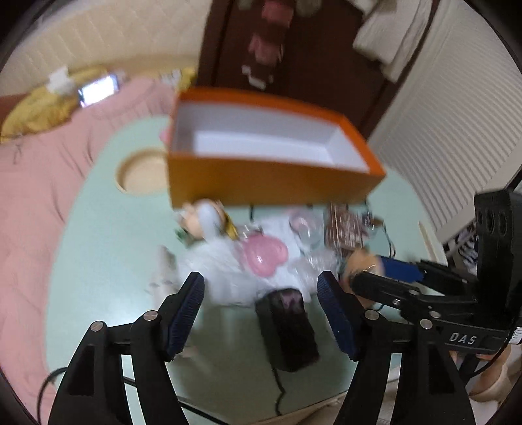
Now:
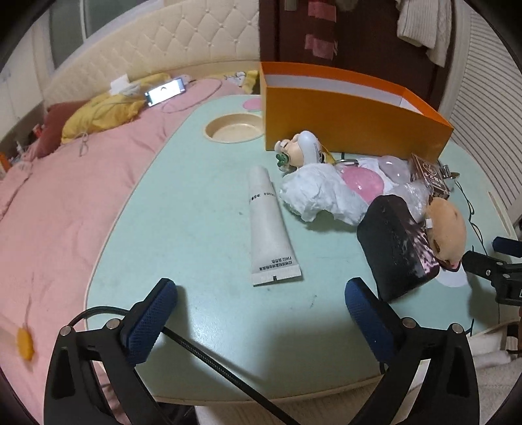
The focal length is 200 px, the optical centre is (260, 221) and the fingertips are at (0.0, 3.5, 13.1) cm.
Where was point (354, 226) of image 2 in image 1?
[250, 305]
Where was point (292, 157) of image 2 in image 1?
[192, 232]
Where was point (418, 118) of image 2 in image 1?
[340, 173]
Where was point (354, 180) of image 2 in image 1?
[255, 255]
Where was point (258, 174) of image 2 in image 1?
[156, 257]
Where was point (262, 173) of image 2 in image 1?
[161, 254]
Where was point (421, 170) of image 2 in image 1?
[336, 228]
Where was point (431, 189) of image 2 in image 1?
[339, 254]
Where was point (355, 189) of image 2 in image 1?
[253, 268]
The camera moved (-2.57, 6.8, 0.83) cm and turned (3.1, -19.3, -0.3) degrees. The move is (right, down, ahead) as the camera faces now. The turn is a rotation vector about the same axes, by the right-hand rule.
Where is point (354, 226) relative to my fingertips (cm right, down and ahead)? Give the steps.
In image 1: (250, 305)
Lens distortion: small
Without the rotation = (250, 305) rotated by (-3.1, 19.3, 0.3) degrees = (319, 322)
Shift in y = 322 - 226 = 96 px
Pixels from centre = 322 - 221 = 101 px
Depth = (focal length * move down - pixels from centre * move ahead) / shift = (200 * 6.8 - 101 * 0.83) / 96 = (1360 - 83.83) / 96 = 1276.17 / 96 = 13.3 cm
Right of the camera ~ 6.8 cm
Down from the camera ~ 0.4 cm
From the fingertips = (right, down, depth) - fingertips = (6.8, 0.4, 13.3) - (0.0, 3.5, 13.1) = (6.8, -3.1, 0.2) cm
Would the fingertips close on that exact spot? no
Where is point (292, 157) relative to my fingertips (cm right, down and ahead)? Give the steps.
In image 1: (192, 232)
Lens distortion: small
Without the rotation = (192, 232) rotated by (-3.1, 19.3, 0.3) degrees = (262, 242)
Shift in y = 242 - 157 = 85 px
Pixels from centre = 242 - 221 = 21 px
Depth = (focal length * move down - pixels from centre * move ahead) / shift = (200 * 6.8 - 21 * 0.83) / 85 = (1360 - 17.43) / 85 = 1342.57 / 85 = 15.8 cm
Right of the camera ~ 2.7 cm
Down from the camera ~ -5.3 cm
From the fingertips = (right, down, depth) - fingertips = (2.7, -5.3, 15.8) - (0.0, 3.5, 13.1) = (2.7, -8.8, 2.7) cm
Would the fingertips close on that exact spot? no
